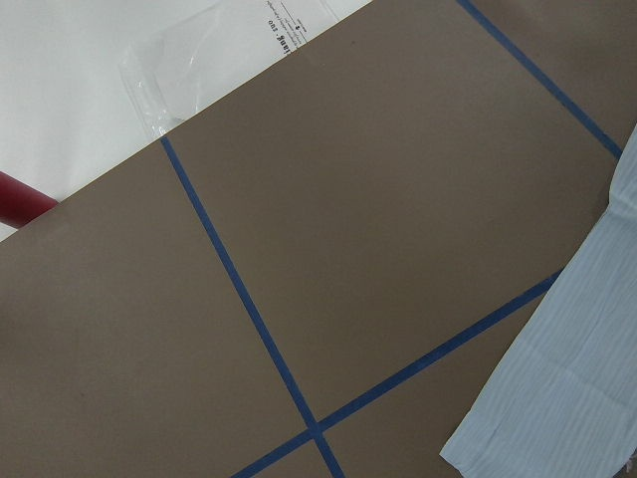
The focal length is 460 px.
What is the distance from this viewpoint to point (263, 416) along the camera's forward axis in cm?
45.7

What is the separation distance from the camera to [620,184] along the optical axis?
44.8cm

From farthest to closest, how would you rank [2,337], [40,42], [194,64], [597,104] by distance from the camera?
[40,42]
[194,64]
[2,337]
[597,104]

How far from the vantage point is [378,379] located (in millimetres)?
445

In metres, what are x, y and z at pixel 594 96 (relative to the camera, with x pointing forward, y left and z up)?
(0.486, -0.291, 0.154)

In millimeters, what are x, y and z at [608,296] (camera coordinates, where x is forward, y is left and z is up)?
(423, -265, -50)

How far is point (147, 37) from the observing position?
2.587 ft

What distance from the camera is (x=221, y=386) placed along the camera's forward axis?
0.475 m

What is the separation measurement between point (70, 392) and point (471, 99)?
1.806 feet

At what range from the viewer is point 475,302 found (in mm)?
448

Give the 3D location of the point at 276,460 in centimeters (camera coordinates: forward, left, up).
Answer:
(44.2, 4.1, -20.9)

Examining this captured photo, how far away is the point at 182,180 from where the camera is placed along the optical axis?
56.6 cm

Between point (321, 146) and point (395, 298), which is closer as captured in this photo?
point (395, 298)

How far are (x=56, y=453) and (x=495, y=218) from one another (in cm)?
52.2

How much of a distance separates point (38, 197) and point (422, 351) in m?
0.554

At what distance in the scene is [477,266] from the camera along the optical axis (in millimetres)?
458

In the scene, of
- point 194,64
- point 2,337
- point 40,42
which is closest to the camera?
point 2,337

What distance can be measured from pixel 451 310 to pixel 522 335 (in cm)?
6.6

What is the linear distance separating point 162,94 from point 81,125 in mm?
149

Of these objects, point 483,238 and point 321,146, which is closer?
point 483,238

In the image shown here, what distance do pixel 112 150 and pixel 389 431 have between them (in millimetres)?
587

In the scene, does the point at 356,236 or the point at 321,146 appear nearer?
the point at 356,236

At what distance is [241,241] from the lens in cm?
52.3
